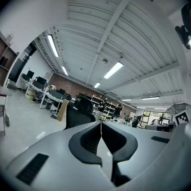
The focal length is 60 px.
If I'm looking through this camera, how far away is the chair near (x=76, y=114)?
A. 0.37 m B. 1.29 m C. 0.69 m

C

If I'm looking through this camera, how far away is the surface at (x=141, y=66)?
A. 4.61 m B. 8.07 m C. 2.64 m D. 1.51 m

D

If I'm looking through this camera, how far away is the surface at (x=141, y=66)?
A. 1.49 m B. 2.64 m

A

If I'm looking through this camera, how far away is the surface at (x=67, y=116)?
A. 3.22 m B. 0.80 m C. 6.47 m D. 1.61 m

B

If I'm looking through this camera, how far away is the surface at (x=70, y=119)?
A. 0.54 m B. 0.77 m

B

